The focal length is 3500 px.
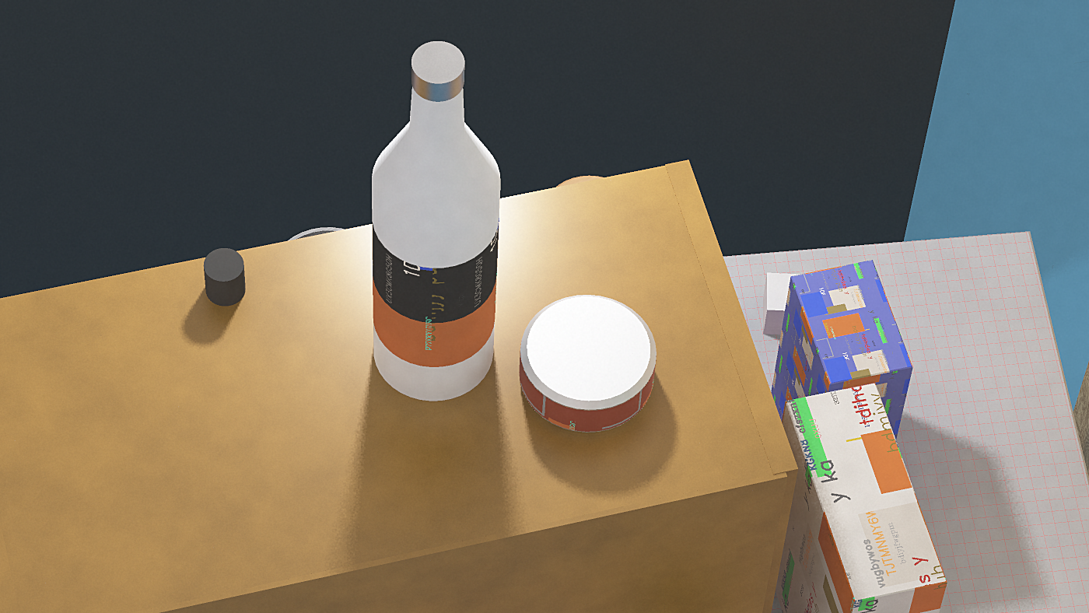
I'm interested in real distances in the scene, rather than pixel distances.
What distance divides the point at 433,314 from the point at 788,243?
3.705 feet

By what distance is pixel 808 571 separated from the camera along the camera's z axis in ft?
7.833

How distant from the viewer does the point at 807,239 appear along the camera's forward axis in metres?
3.200

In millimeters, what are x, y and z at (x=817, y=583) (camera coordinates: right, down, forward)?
(185, 187, 2367)

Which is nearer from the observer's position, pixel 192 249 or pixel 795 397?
pixel 795 397

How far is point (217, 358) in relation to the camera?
2207 mm

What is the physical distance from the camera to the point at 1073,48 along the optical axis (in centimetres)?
363.6

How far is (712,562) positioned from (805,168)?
91.4cm

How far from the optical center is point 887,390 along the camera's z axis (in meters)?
2.428

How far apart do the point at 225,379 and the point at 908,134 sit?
104.1 cm

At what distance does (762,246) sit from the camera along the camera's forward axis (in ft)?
10.498

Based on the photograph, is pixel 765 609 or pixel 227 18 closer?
pixel 765 609

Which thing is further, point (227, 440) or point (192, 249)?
point (192, 249)

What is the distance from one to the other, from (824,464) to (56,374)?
1.689 feet

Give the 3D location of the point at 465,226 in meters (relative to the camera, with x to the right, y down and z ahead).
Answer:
(-0.046, -0.047, 2.042)

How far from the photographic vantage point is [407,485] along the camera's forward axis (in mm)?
2162

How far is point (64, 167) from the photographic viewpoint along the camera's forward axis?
2967 millimetres
